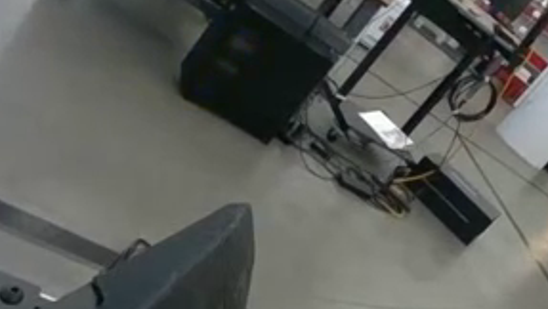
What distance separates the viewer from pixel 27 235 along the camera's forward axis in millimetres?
1404

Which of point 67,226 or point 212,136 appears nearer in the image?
point 67,226

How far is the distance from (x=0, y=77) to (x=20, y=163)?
0.319 metres

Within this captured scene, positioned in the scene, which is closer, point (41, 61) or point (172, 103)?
point (41, 61)

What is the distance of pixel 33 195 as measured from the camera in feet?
4.923

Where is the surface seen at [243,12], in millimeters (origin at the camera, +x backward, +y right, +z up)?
(-2140, -98, 489)

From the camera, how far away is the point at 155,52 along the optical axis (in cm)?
234.7

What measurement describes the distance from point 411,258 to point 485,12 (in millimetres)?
1088

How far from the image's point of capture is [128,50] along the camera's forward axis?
7.373 ft

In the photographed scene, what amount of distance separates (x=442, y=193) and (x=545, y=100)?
67.36 inches

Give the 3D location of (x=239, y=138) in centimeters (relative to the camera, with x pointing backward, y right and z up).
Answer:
(-224.0, -11.3, 6.0)

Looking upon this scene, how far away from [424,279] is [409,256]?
10.5 centimetres

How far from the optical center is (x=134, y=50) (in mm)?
2265

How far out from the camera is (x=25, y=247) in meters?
1.378

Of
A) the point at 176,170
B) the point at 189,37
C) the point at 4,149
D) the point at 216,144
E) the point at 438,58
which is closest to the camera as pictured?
the point at 4,149

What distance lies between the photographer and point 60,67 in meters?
1.928

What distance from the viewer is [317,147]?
253.9cm

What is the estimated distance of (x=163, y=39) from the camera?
96.66 inches

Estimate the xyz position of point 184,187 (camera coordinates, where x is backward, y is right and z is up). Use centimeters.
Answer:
(-184.8, -24.9, -9.4)

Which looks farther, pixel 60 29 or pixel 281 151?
pixel 281 151

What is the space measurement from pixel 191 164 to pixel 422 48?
2638 millimetres

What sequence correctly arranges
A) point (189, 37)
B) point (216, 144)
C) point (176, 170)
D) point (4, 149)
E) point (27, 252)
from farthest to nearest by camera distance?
1. point (189, 37)
2. point (216, 144)
3. point (176, 170)
4. point (4, 149)
5. point (27, 252)

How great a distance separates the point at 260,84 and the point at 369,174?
0.663 meters
